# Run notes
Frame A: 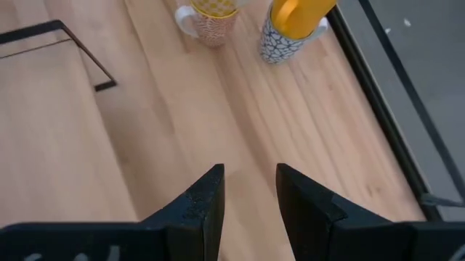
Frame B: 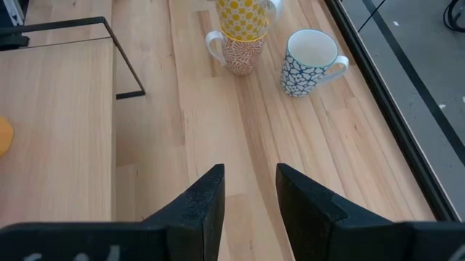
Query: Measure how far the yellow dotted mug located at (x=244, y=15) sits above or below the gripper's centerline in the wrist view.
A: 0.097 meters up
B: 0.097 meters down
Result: A: 0.097 meters up
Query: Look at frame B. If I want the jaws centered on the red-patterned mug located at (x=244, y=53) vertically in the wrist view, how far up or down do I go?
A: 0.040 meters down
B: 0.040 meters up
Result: B: 0.040 meters up
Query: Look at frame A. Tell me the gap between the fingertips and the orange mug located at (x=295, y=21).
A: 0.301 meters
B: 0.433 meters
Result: A: 0.301 meters
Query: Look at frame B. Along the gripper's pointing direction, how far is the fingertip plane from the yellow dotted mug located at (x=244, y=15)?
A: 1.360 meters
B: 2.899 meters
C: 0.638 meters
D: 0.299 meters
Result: D: 0.299 meters
